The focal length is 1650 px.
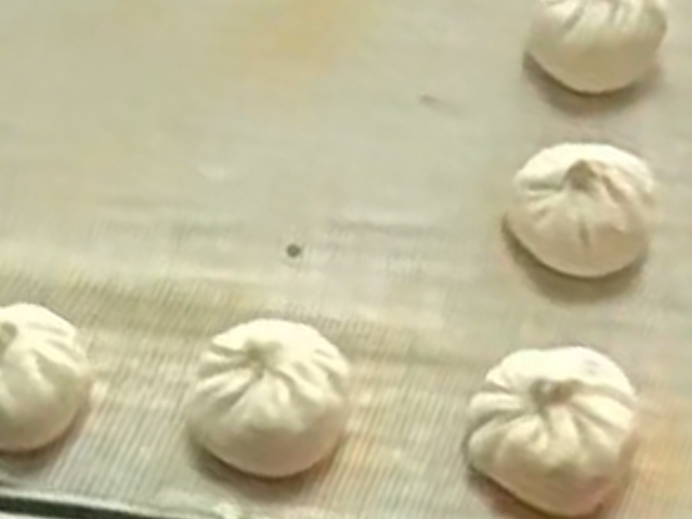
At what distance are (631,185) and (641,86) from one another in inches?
3.55

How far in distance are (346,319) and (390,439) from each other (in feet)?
0.17

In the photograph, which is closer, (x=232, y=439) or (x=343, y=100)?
(x=232, y=439)

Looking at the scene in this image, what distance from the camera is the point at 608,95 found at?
2.332ft

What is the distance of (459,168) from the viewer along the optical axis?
0.70 metres

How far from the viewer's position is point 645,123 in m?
0.70

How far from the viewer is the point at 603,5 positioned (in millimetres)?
688

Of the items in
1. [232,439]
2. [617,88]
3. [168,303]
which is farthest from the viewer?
[617,88]

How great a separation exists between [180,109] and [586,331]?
197 millimetres

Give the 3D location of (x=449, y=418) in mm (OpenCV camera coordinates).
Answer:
(38, 59, 619)

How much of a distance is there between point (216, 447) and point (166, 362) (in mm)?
51

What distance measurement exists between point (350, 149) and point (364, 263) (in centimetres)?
6.5

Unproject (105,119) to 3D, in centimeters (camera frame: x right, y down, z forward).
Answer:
(-10.4, -6.1, 70.3)

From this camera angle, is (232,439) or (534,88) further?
(534,88)

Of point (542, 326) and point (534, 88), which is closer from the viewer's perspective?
point (542, 326)

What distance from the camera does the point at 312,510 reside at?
23.47 inches

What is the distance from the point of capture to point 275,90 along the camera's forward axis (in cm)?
72.0

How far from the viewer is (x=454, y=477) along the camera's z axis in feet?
2.00

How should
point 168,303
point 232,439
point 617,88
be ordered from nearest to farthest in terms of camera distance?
1. point 232,439
2. point 168,303
3. point 617,88

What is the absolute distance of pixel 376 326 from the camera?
2.104ft

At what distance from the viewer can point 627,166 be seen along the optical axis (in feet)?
2.11

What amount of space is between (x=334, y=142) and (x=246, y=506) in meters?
0.18

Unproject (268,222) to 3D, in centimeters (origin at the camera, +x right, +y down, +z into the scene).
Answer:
(-3.2, -1.5, 67.0)
